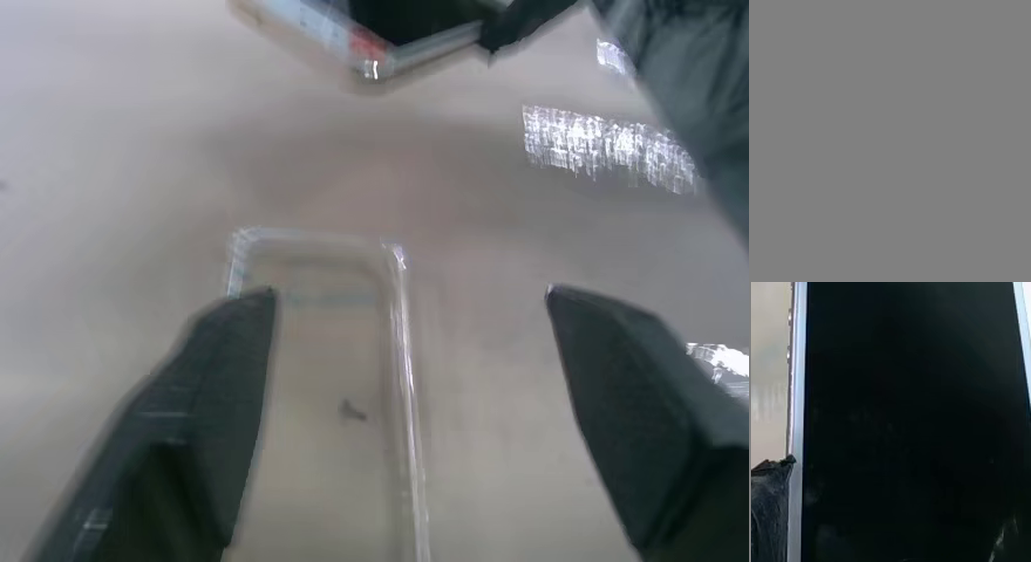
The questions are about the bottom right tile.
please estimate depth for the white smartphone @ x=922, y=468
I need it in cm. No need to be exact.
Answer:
10 centimetres
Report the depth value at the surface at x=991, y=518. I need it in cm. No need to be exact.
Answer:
10 centimetres
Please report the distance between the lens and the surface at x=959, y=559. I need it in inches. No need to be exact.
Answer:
4 inches
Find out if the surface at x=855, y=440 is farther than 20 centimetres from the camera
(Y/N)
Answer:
N
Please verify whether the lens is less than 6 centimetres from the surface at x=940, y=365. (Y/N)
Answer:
N
